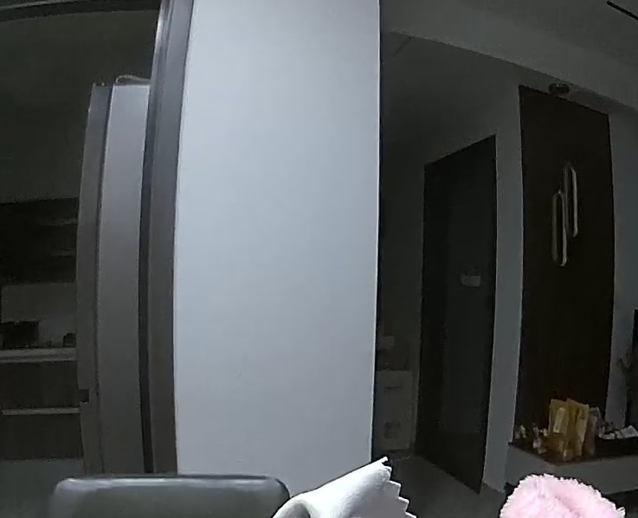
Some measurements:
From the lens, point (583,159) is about 271 cm away.
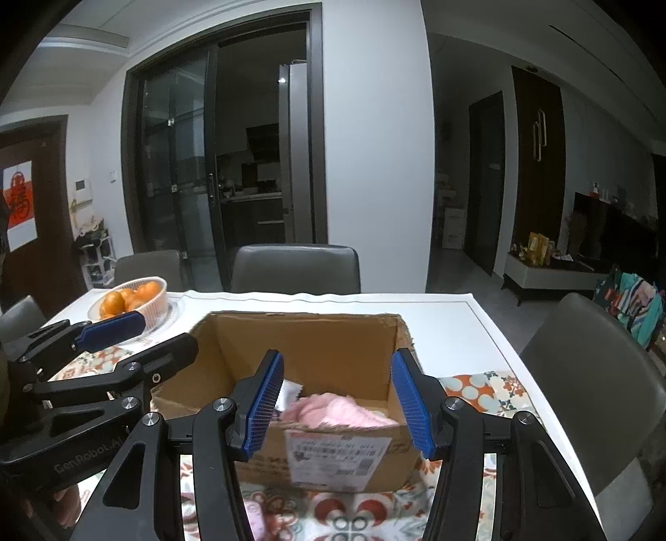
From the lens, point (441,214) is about 309 cm away.
